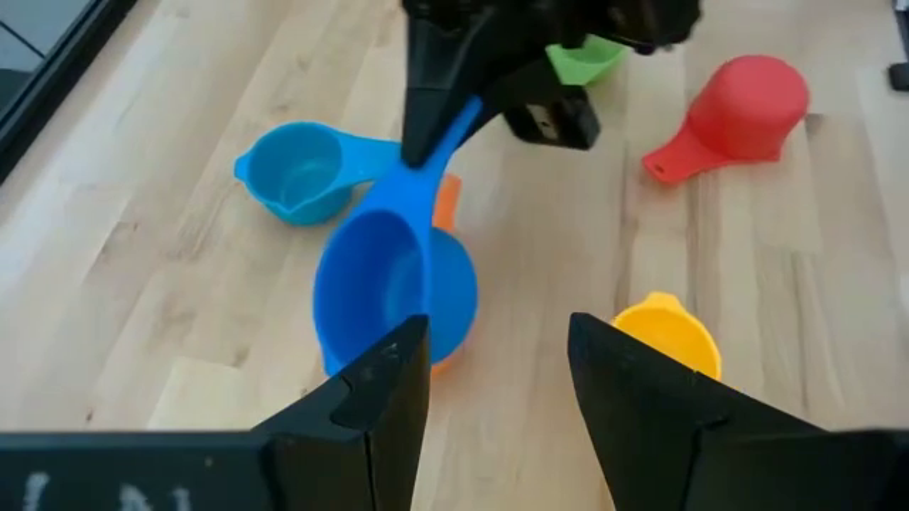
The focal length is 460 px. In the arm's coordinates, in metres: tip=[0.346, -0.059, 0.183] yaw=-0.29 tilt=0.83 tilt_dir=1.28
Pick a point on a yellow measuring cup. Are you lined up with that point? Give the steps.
Yellow measuring cup: at (658, 321)
Spot straight below the gripper: (475, 437)
Error right in the image ≈ 0.111 m
Error up in the image ≈ 0.061 m
Image right, in the arm's axes = (cos(yaw), sin(yaw)) = (cos(-0.29), sin(-0.29)) = (0.958, -0.286)
Image up, in the arm's axes = (-sin(yaw), cos(yaw)) = (0.286, 0.958)
Move = error right * image right + error up * image up = 0.111 * (0.958, -0.286) + 0.061 * (0.286, 0.958) = (0.124, 0.027) m
New position = tip + move = (0.346, -0.059) + (0.124, 0.027) = (0.470, -0.032) m
Distance to move = sqrt(0.124^2 + 0.027^2) = 0.127 m
Lined up (within 0.02 m)? 0.127 >= 0.02, so no
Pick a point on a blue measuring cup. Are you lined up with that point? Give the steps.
Blue measuring cup: at (307, 162)
Spot straight below the gripper: (475, 437)
Error right in the image ≈ -0.126 m
Error up in the image ≈ 0.196 m
Image right, in the arm's axes = (cos(yaw), sin(yaw)) = (cos(-0.29), sin(-0.29)) = (0.958, -0.286)
Image up, in the arm's axes = (-sin(yaw), cos(yaw)) = (0.286, 0.958)
Move = error right * image right + error up * image up = -0.126 * (0.958, -0.286) + 0.196 * (0.286, 0.958) = (-0.065, 0.224) m
New position = tip + move = (0.346, -0.059) + (-0.065, 0.224) = (0.281, 0.165) m
Distance to move = sqrt((-0.065)^2 + 0.224^2) = 0.233 m
Lined up (within 0.02 m)? 0.233 >= 0.02, so no
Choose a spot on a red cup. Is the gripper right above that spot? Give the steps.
Red cup: at (749, 107)
Spot straight below the gripper: (475, 437)
Error right in the image ≈ 0.200 m
Error up in the image ≈ 0.215 m
Image right, in the arm's axes = (cos(yaw), sin(yaw)) = (cos(-0.29), sin(-0.29)) = (0.958, -0.286)
Image up, in the arm's axes = (-sin(yaw), cos(yaw)) = (0.286, 0.958)
Move = error right * image right + error up * image up = 0.200 * (0.958, -0.286) + 0.215 * (0.286, 0.958) = (0.253, 0.149) m
New position = tip + move = (0.346, -0.059) + (0.253, 0.149) = (0.599, 0.090) m
Distance to move = sqrt(0.253^2 + 0.149^2) = 0.294 m
Lined up (within 0.02 m)? 0.294 >= 0.02, so no
